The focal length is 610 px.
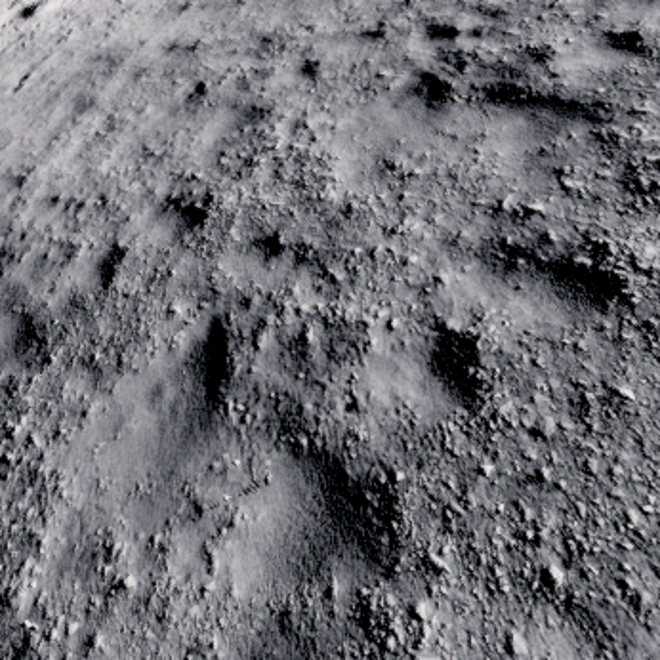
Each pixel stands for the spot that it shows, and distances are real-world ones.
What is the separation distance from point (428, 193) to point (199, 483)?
312cm

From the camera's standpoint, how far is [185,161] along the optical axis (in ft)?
25.0

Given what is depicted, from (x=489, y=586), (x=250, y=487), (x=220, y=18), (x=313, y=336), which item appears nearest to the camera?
(x=489, y=586)

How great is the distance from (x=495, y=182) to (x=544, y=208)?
597 mm

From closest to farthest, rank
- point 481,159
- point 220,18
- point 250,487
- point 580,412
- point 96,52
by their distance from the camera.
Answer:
point 580,412 < point 250,487 < point 481,159 < point 220,18 < point 96,52

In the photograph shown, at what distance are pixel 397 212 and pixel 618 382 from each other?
7.95ft

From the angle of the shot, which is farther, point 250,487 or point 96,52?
point 96,52

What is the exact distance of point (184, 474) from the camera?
447 centimetres

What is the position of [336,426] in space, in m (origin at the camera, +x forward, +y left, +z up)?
(4.27, -0.03, -0.62)

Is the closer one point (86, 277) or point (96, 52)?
point (86, 277)

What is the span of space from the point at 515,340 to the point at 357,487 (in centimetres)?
140

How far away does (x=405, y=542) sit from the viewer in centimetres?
364

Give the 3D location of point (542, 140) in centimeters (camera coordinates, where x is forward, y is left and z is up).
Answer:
(543, -189, 172)

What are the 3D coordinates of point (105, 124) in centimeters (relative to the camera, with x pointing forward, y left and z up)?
(937, 369, 336)

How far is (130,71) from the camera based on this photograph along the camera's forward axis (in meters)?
10.8

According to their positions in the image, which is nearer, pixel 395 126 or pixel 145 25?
pixel 395 126

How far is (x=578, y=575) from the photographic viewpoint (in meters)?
3.26

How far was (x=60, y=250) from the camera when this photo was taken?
23.5 ft

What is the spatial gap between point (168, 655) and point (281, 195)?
13.7 feet

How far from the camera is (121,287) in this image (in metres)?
6.22

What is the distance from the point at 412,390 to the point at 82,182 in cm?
615

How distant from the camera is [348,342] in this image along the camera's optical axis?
185 inches

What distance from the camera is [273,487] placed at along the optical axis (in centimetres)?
416
